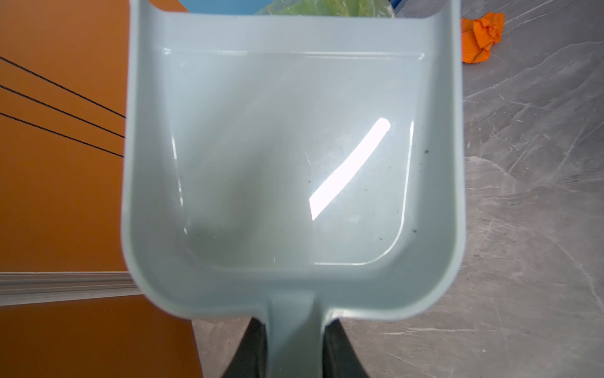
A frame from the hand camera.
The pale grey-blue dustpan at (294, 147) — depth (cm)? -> 9.6 centimetres
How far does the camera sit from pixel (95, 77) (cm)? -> 33.2 centimetres
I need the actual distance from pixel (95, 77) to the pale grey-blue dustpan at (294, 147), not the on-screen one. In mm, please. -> 417 millimetres
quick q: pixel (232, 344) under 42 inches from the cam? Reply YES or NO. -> YES
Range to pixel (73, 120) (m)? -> 0.348 metres
